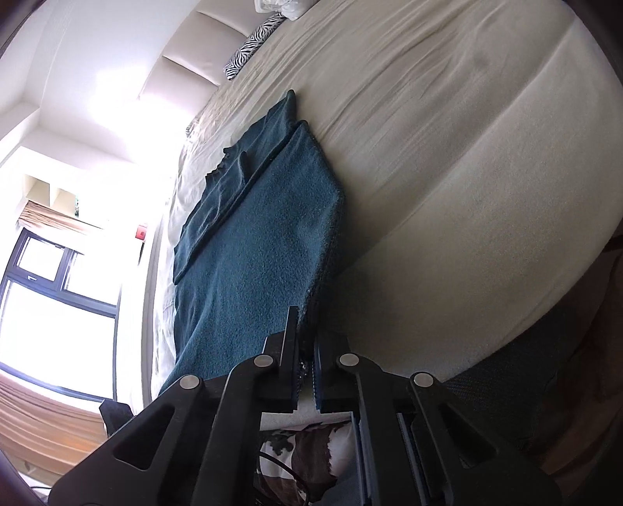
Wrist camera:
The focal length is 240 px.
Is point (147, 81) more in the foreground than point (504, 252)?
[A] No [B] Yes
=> A
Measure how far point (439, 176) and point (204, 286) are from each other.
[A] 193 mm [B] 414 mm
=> B
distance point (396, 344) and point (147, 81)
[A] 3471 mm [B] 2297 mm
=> B
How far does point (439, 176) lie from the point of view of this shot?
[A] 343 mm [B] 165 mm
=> B
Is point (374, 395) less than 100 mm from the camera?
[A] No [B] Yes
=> B
